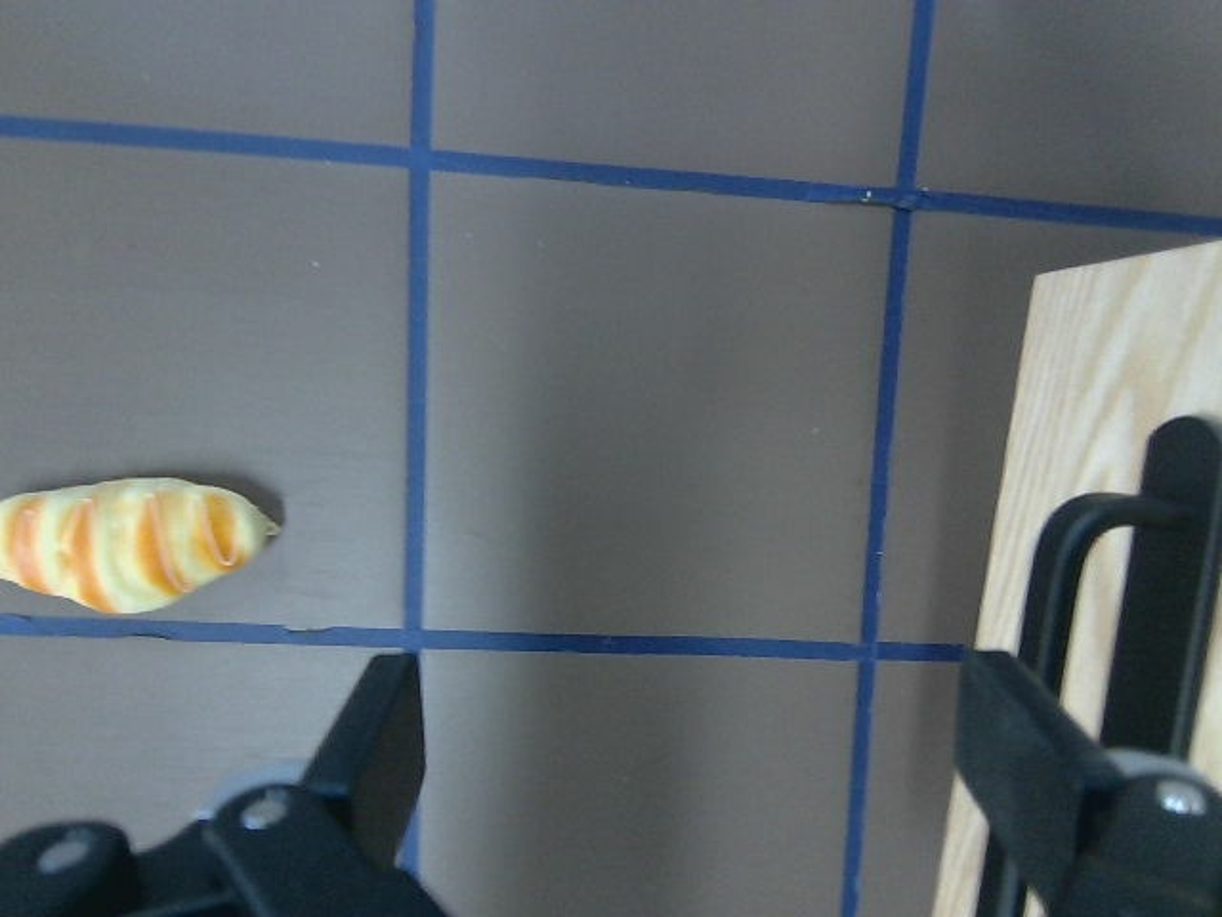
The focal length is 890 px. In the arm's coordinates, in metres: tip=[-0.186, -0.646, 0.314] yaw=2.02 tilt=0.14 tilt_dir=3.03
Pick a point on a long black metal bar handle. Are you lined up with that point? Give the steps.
Long black metal bar handle: pixel (1173, 514)
Spot straight below the gripper: (620, 479)
Offset right in the image ≈ 0.144 m
Offset up in the image ≈ 0.011 m, after correcting for the viewing angle (in raw pixels, the point is below the landing spot)
Image right, in the arm's axes = (cos(yaw), sin(yaw)) = (cos(2.02), sin(2.02)) = (-0.434, 0.901)
Image up, in the arm's axes = (-sin(yaw), cos(yaw)) = (-0.901, -0.434)
Move = offset right * image right + offset up * image up = 0.144 * (-0.434, 0.901) + 0.011 * (-0.901, -0.434) = (-0.072, 0.125) m
Goal = tip + move = (-0.186, -0.646) + (-0.072, 0.125) = (-0.258, -0.521) m
Length of the move = sqrt((-0.072)^2 + 0.125^2) = 0.144 m
Lined up (within 0.02 m)? 0.144 >= 0.02, so no
